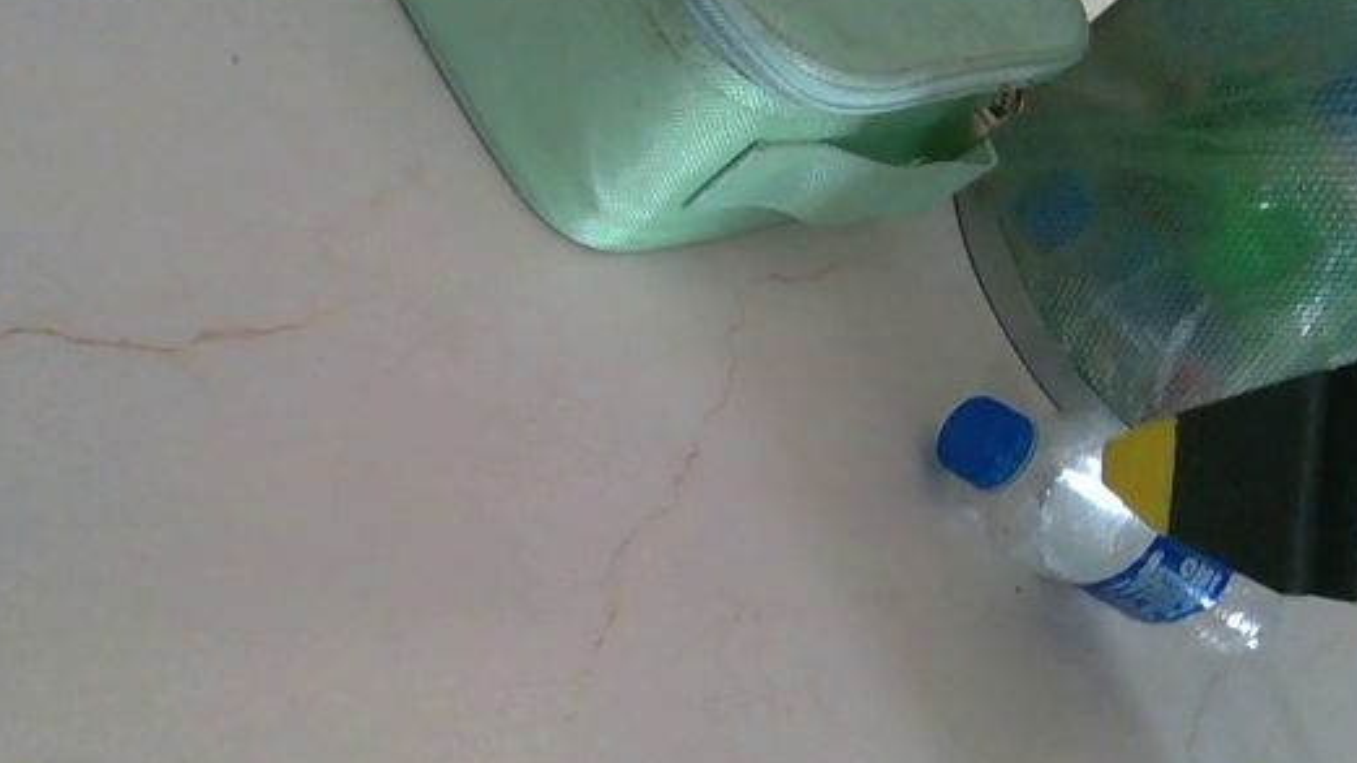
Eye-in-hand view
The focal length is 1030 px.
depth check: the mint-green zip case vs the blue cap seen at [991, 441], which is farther For the mint-green zip case versus the blue cap seen at [991, 441], the deeper object is the blue cap.
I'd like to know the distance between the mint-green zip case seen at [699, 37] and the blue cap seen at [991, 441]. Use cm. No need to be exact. The mint-green zip case seen at [699, 37] and the blue cap seen at [991, 441] sit about 17 centimetres from each other.
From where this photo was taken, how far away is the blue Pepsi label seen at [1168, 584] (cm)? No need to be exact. The blue Pepsi label seen at [1168, 584] lies at roughly 36 centimetres from the camera.
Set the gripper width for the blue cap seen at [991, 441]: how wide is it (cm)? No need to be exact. To fit around the blue cap seen at [991, 441], the fingers should spread 3 centimetres.
